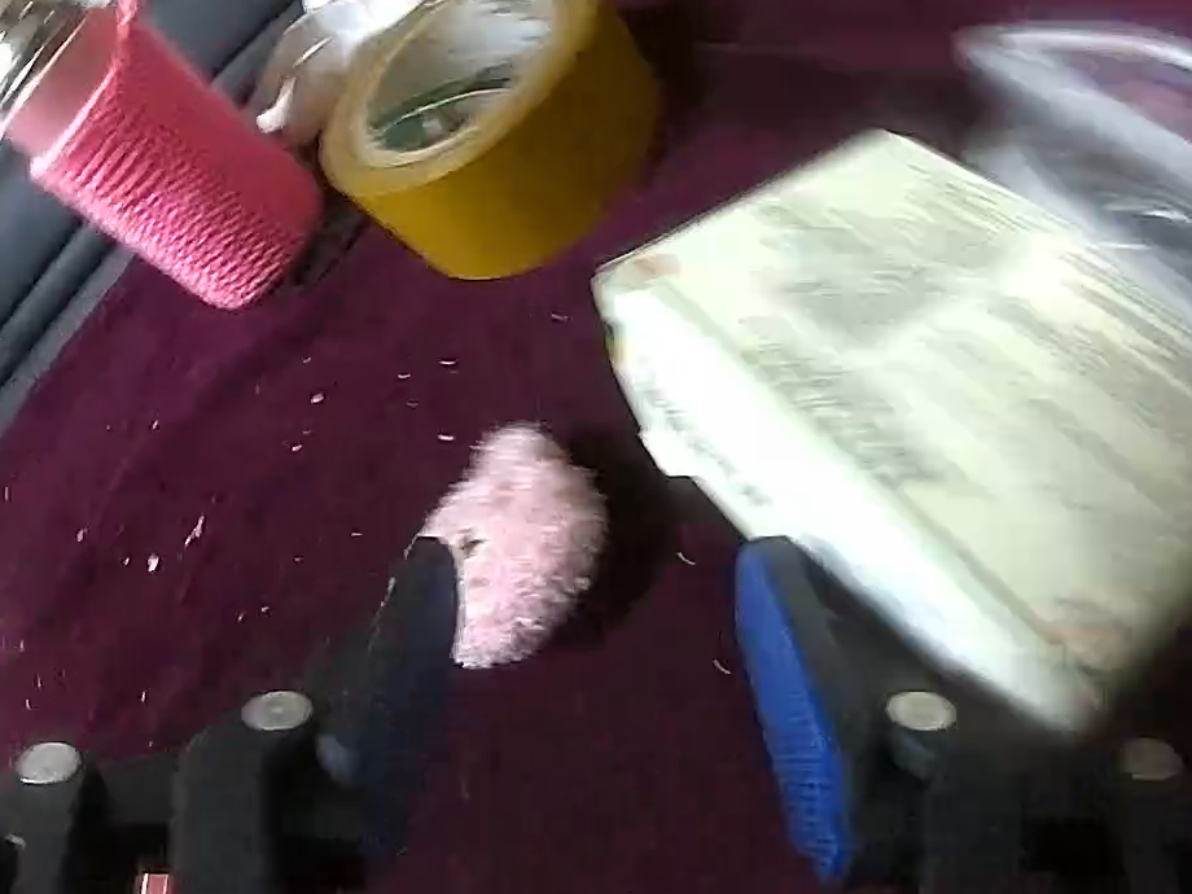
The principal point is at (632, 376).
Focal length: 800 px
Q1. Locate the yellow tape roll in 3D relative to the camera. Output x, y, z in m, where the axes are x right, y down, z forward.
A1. [-0.031, -0.065, 0.231]

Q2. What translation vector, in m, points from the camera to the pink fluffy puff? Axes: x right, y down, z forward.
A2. [-0.016, 0.044, 0.176]

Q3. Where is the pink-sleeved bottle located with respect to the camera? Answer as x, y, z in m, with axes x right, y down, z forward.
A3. [-0.176, -0.080, 0.290]

